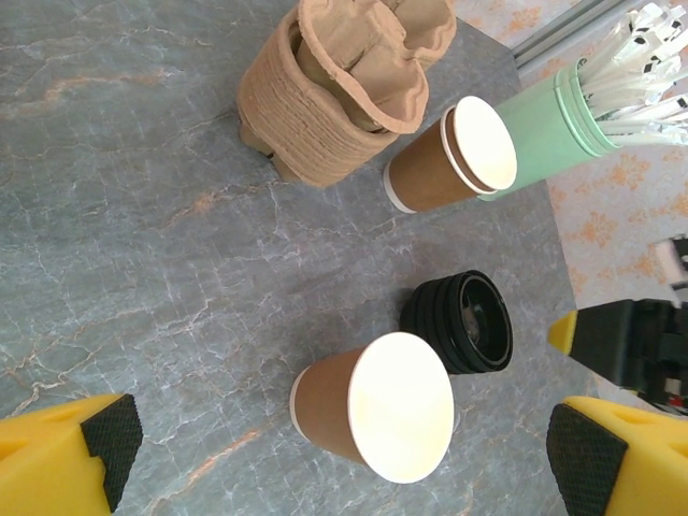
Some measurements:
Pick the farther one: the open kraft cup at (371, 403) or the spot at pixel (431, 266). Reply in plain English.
Comparing the open kraft cup at (371, 403) with the spot at pixel (431, 266), the object at greater depth is the spot at pixel (431, 266).
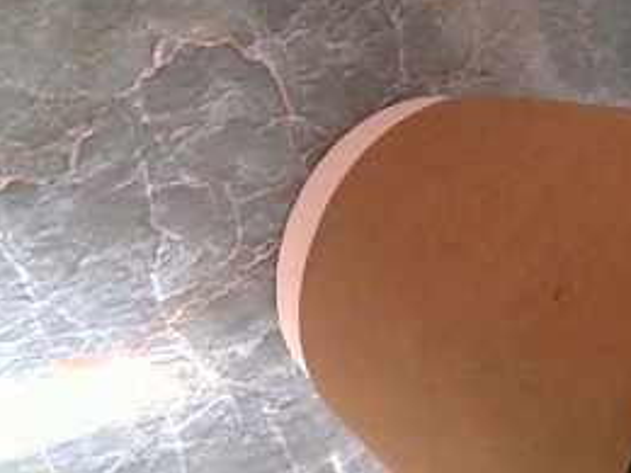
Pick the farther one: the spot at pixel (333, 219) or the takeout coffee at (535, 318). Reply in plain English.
Comparing the spot at pixel (333, 219) with the takeout coffee at (535, 318), the object at greater depth is the spot at pixel (333, 219).
